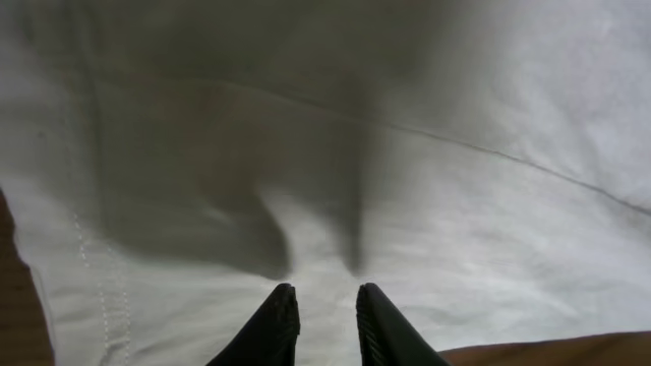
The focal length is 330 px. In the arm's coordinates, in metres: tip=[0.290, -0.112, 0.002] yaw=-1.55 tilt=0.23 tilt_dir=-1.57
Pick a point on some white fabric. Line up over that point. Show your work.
White fabric: at (327, 145)
Going straight down, the gripper lands at: (316, 272)
Gap right in the picture ≈ 0.003 m
Gap up in the picture ≈ 0.043 m
Picture right, in the arm's axes = (cos(yaw), sin(yaw)) = (cos(-1.55), sin(-1.55)) = (0.021, -1.000)
Picture up, in the arm's axes = (-sin(yaw), cos(yaw)) = (1.000, 0.021)
Move = gap right · picture right + gap up · picture up = 0.003 · (0.021, -1.000) + 0.043 · (1.000, 0.021) = (0.043, -0.002) m
Goal = tip + move = (0.290, -0.112) + (0.043, -0.002) = (0.333, -0.114) m
Distance to move = √(0.043² + (-0.002)²) = 0.043 m
Already lined up (within 0.02 m)? 0.043 ≥ 0.02, so no
